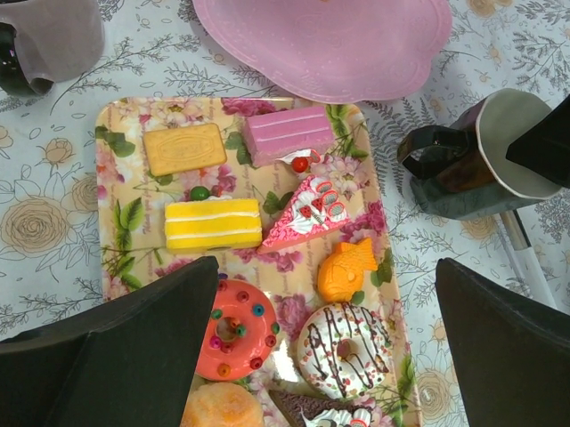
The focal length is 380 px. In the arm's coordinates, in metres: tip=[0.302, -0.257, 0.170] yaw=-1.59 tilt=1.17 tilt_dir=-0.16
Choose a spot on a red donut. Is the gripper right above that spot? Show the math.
Red donut: pixel (238, 346)
Going straight down, the gripper lands at: (264, 293)
Gap right in the picture ≈ -0.019 m
Gap up in the picture ≈ -0.036 m
Picture right, in the arm's axes = (cos(yaw), sin(yaw)) = (cos(-1.59), sin(-1.59)) = (-0.019, -1.000)
Picture up, in the arm's axes = (-sin(yaw), cos(yaw)) = (1.000, -0.019)
Move = gap right · picture right + gap up · picture up = -0.019 · (-0.019, -1.000) + (-0.036) · (1.000, -0.019) = (-0.036, 0.020) m
New position = tip + move = (0.302, -0.257) + (-0.036, 0.020) = (0.266, -0.237) m
Length of the move = √((-0.036)² + 0.020²) = 0.041 m
Lined up (within 0.02 m)? 0.041 ≥ 0.02, so no
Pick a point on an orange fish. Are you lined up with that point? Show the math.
Orange fish: pixel (351, 260)
Going straight down, the gripper lands at: (264, 293)
Gap right in the picture ≈ 0.065 m
Gap up in the picture ≈ 0.027 m
Picture right, in the arm's axes = (cos(yaw), sin(yaw)) = (cos(-1.59), sin(-1.59)) = (-0.019, -1.000)
Picture up, in the arm's axes = (-sin(yaw), cos(yaw)) = (1.000, -0.019)
Move = gap right · picture right + gap up · picture up = 0.065 · (-0.019, -1.000) + 0.027 · (1.000, -0.019) = (0.026, -0.066) m
New position = tip + move = (0.302, -0.257) + (0.026, -0.066) = (0.328, -0.323) m
Length of the move = √(0.026² + (-0.066)²) = 0.071 m
Lined up (within 0.02 m)? 0.071 ≥ 0.02, so no
